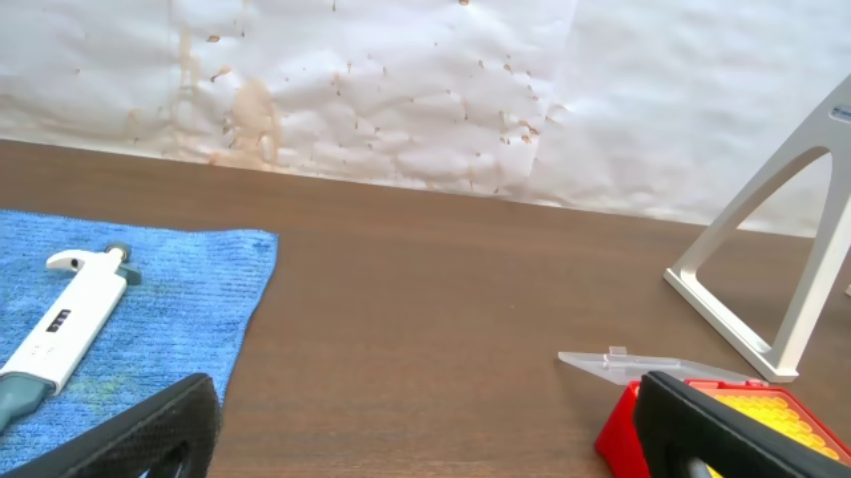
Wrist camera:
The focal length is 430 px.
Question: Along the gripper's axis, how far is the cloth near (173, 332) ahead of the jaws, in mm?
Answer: 171 mm

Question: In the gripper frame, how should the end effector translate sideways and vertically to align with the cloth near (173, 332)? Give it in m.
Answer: 0.192 m left, 0.128 m down

